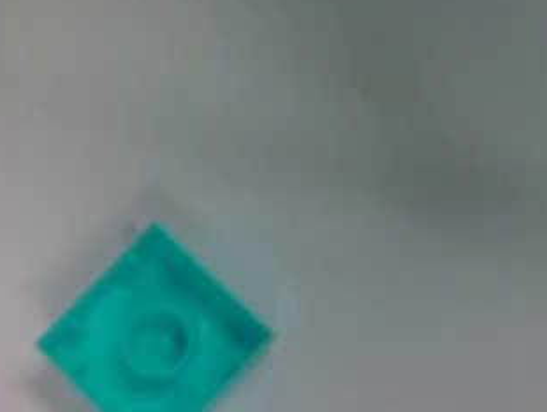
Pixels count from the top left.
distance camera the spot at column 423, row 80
216 mm
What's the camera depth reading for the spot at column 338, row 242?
213 mm
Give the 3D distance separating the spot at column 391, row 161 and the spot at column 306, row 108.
20 mm
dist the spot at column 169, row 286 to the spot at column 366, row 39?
64 mm
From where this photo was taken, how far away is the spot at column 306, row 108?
218 mm
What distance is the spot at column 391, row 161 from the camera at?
215 mm
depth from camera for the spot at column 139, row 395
207 mm
